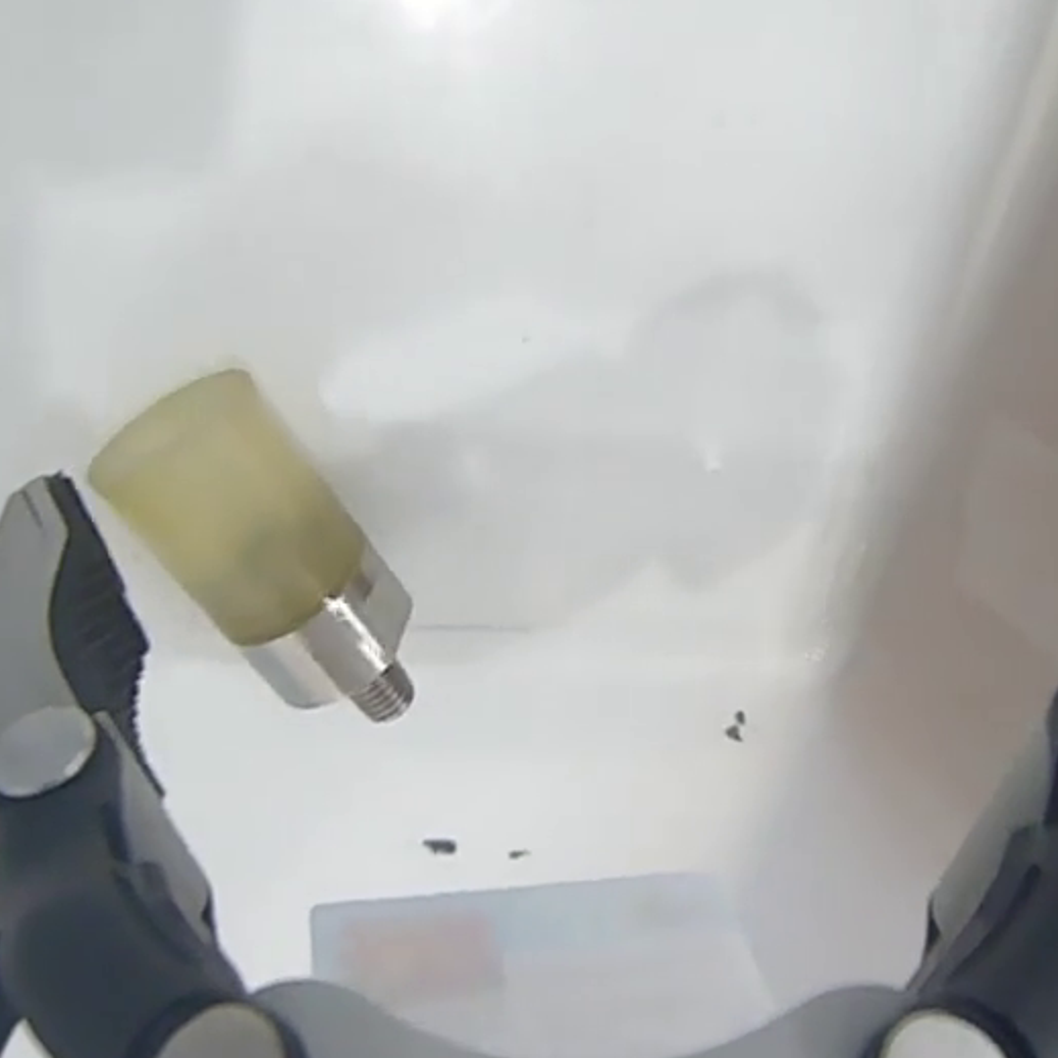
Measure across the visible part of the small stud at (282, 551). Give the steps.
Actual size ≈ 2.5 cm
Edges: (208, 617), (340, 502)
Size in pixels = √((340 - 208)² + (617 - 502)²) = 175 px
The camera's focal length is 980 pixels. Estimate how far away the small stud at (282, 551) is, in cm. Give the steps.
Distance = focal length × actual size / size in pixels = 980 × 2.5 / 175 = 14.0 cm
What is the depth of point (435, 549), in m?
0.170
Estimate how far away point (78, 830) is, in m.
0.078
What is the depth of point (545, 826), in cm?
20.6
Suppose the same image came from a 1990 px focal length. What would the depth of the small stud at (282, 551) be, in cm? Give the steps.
Distance = focal length × actual size / size in pixels = 1990 × 2.5 / 175 = 28.4 cm
